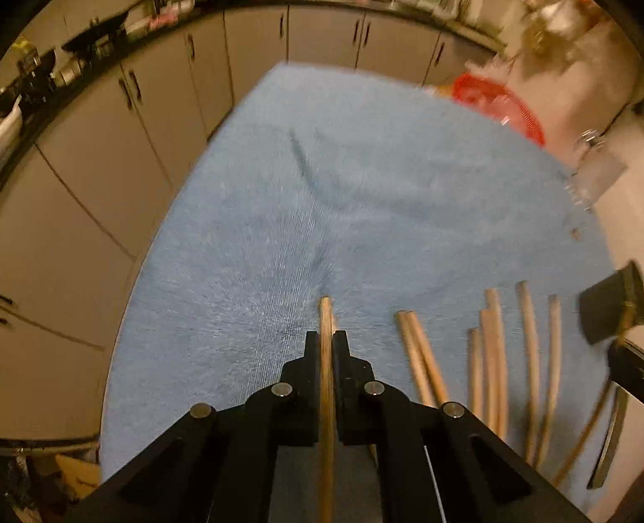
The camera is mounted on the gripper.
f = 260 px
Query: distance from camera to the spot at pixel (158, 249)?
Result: I'd say 7 in.
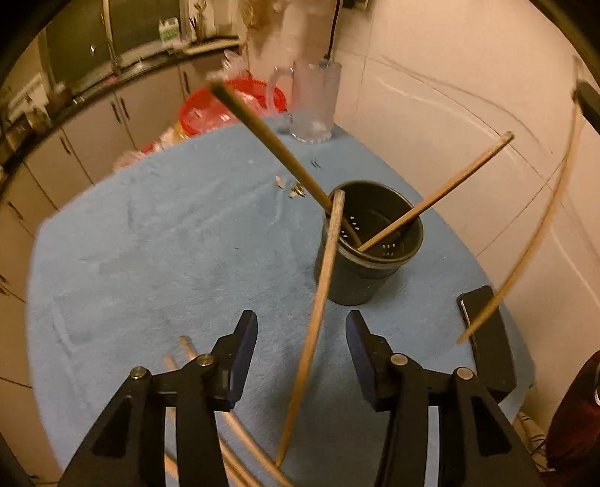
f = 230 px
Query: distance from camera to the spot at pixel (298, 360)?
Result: I'd say 8 in.
